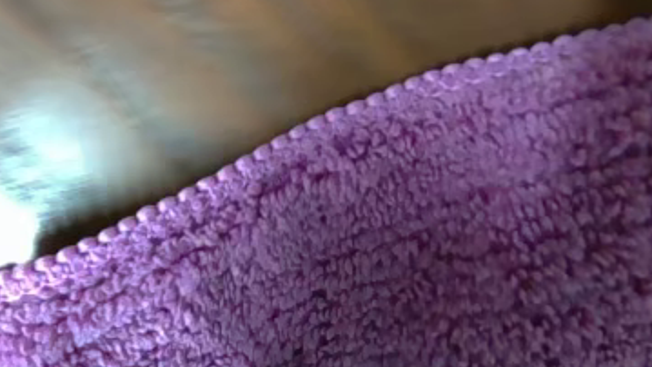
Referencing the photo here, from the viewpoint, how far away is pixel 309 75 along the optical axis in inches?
3.29

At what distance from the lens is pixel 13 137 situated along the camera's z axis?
8.3 centimetres

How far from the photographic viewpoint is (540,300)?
0.090 meters

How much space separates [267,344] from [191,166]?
0.029 m

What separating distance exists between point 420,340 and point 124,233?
0.156ft

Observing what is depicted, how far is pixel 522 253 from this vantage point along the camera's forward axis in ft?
0.291

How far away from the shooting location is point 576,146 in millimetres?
86

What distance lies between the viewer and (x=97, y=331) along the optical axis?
3.43 inches

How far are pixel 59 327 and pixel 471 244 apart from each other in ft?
0.210

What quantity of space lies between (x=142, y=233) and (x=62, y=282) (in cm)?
1.5

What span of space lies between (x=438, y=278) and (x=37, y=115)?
0.064 metres

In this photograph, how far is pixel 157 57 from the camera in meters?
0.082

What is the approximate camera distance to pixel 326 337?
8.9cm

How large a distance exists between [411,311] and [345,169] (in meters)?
0.024

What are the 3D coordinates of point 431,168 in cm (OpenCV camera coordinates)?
(1.5, -0.2, 8.6)

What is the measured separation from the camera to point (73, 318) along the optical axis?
0.284 feet

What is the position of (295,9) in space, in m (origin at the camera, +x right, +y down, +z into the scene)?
(-0.004, -0.023, 0.082)

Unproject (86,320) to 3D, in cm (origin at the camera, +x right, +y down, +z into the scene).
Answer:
(-3.7, 2.1, 8.7)
